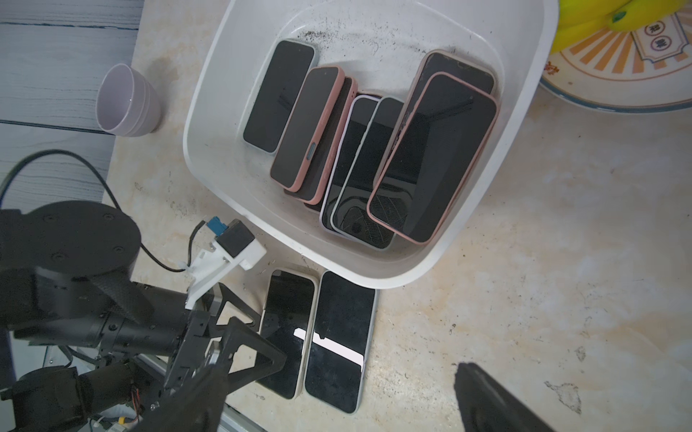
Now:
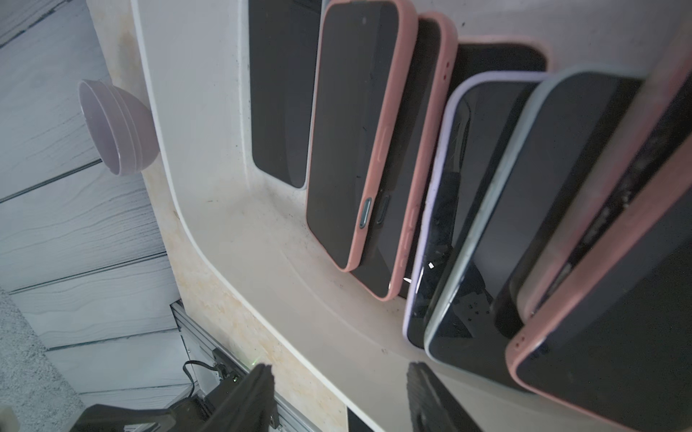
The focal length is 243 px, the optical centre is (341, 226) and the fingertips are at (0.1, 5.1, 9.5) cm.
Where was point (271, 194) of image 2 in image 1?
[246, 162]
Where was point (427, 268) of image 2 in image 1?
[334, 175]
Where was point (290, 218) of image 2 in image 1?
[256, 177]
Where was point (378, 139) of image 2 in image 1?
[323, 114]
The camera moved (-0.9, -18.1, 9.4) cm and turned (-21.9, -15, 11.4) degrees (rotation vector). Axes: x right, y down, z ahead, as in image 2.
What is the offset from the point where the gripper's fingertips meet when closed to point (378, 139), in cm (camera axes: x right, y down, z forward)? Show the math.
In image 1: (323, 114)
Lens distortion: small, but non-square pixels can throw off triangulation
Depth ≈ 14.5 cm
Right of the camera ≈ 2.2 cm
Down from the camera ≈ -4.9 cm
From the fingertips = (right, down, depth) − fingertips = (2.2, -4.9, 14.5) − (0.1, 5.1, 9.5) = (2.1, -10.0, 5.0) cm
Between the fingers? no
